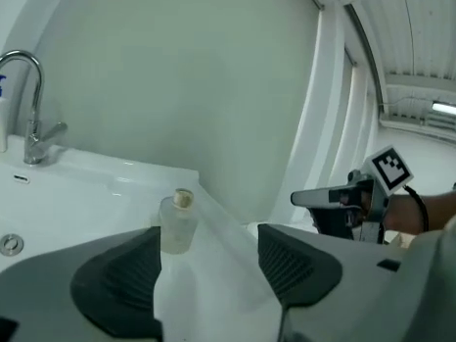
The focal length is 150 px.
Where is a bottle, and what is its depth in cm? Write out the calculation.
Position in the image: (177, 215)
Edges: (159, 221), (197, 221)
Span in the image = 197 − 159 = 38 px
Real span ≈ 5.8 cm
Depth = focal length × real span / span in the image = 150 × 5.8 / 38 = 22.9 cm
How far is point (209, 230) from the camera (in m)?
0.29
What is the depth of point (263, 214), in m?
1.08
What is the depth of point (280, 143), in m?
0.97
